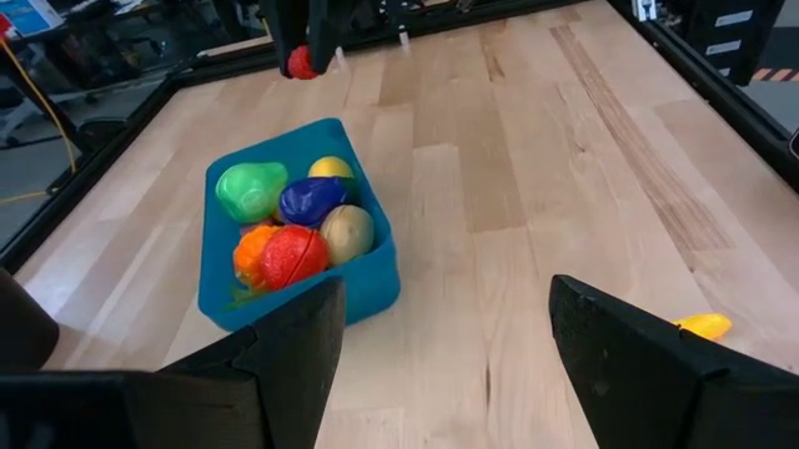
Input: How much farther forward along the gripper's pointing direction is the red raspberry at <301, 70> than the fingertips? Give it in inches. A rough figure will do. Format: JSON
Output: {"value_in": 8}
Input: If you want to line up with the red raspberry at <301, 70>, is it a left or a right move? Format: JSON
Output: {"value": "left"}
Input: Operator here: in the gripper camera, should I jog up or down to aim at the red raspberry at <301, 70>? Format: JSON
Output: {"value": "up"}
